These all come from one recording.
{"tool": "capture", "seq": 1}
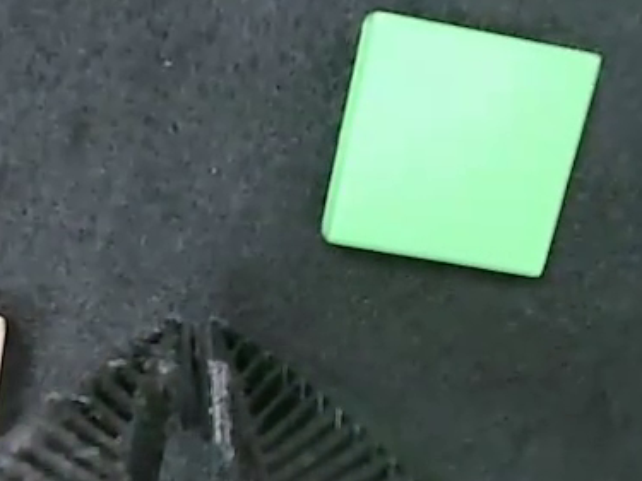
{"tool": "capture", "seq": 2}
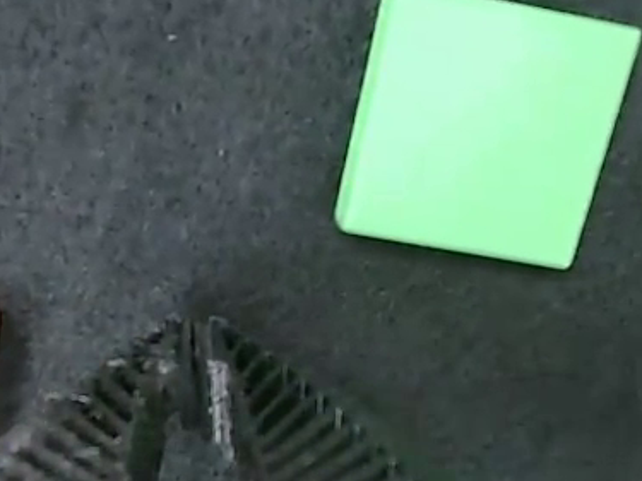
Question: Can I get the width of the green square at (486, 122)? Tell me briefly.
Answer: The physical width of the green square at (486, 122) comes out to 1.4 inches.

